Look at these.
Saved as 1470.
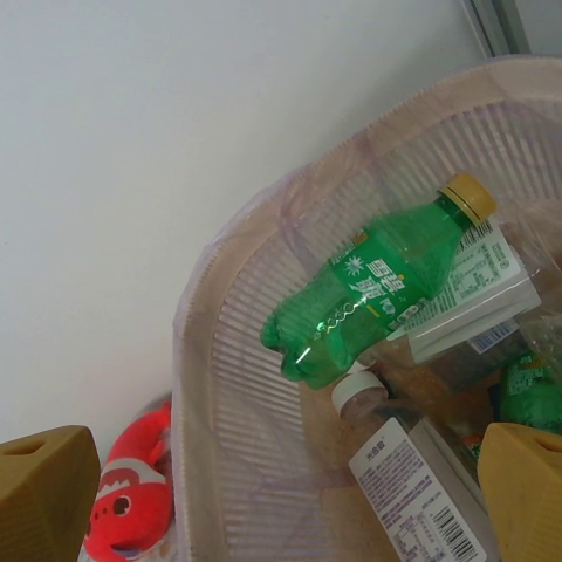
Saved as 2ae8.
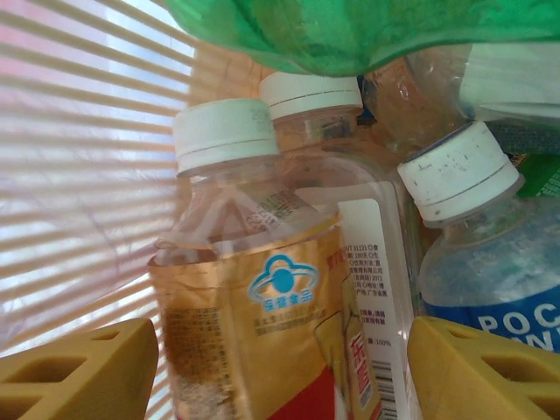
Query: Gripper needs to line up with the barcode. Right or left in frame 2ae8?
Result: right
